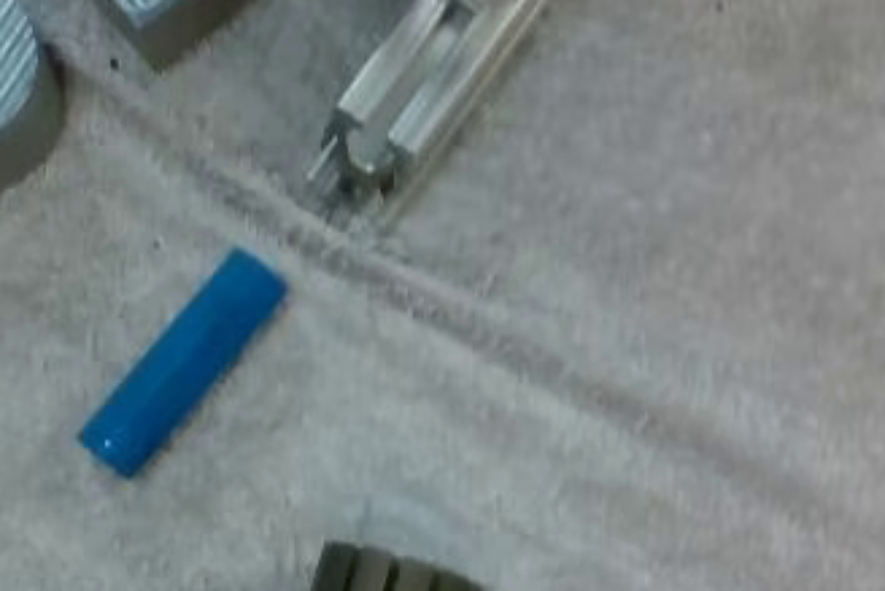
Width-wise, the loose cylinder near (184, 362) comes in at 1.9 centimeters.
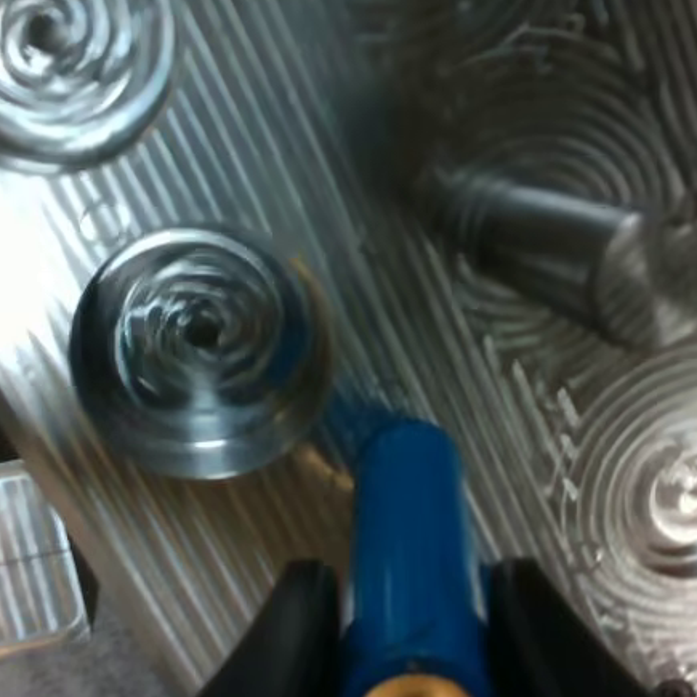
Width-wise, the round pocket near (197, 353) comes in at 4.0 centimeters.
